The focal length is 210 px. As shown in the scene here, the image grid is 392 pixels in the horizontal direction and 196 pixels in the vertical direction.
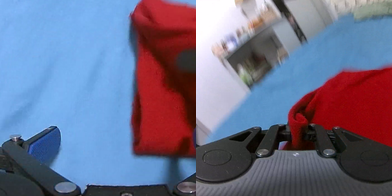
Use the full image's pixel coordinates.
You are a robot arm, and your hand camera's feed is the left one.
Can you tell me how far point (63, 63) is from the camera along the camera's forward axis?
0.660 ft

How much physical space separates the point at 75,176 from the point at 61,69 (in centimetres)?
10.3

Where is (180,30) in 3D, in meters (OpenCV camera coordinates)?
(0.080, -0.067, 0.183)

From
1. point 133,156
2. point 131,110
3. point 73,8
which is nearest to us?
point 133,156

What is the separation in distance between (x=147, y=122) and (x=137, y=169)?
0.04 metres

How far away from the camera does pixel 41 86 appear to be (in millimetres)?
182

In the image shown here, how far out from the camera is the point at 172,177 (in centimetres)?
14.8

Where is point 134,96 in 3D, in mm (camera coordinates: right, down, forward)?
(34, -2, 190)

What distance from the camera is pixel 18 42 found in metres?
0.21

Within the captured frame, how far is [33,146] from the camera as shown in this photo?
0.350 ft

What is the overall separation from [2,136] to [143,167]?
113 mm

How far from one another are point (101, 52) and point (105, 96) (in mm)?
57

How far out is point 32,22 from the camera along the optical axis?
0.23 meters

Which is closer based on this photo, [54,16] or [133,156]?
[133,156]

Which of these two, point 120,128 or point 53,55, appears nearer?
point 120,128

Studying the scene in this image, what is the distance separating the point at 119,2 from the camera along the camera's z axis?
0.28 m

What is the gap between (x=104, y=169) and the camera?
0.485 ft
